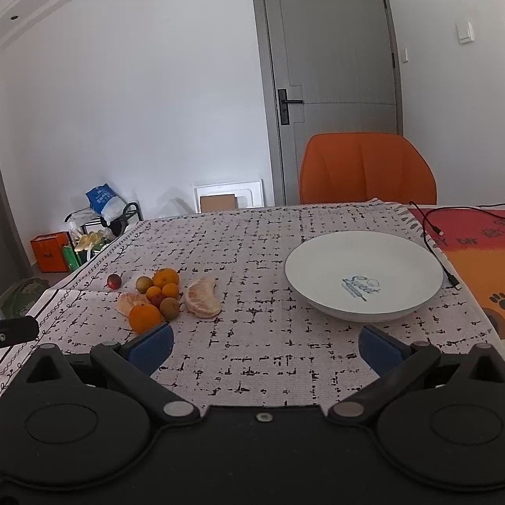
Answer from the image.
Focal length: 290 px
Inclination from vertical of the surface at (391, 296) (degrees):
87 deg
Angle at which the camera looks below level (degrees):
27 deg
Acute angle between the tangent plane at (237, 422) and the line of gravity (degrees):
73 deg
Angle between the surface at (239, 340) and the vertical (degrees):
90 deg
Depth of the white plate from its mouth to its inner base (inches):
1.3 inches
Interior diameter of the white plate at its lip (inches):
7.6 inches
